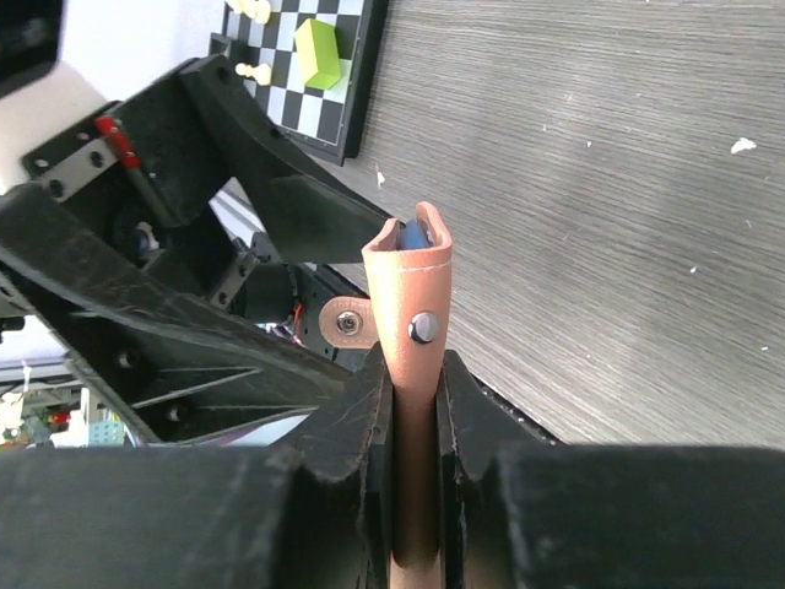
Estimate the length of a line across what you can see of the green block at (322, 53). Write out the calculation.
Actual span ≈ 3.4 cm
Opposite edges: (298, 57), (337, 51)
Span in pixels = sqrt((337 - 298)^2 + (57 - 51)^2) = 39 px
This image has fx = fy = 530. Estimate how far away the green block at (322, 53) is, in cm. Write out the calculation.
Depth = focal length * actual span / span in pixels = 530 * 3.4 / 39 = 46.2 cm
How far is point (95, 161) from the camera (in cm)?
18.8
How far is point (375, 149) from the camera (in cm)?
45.6
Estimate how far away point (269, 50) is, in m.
0.549
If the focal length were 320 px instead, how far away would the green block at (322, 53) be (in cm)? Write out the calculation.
Depth = focal length * actual span / span in pixels = 320 * 3.4 / 39 = 27.9 cm
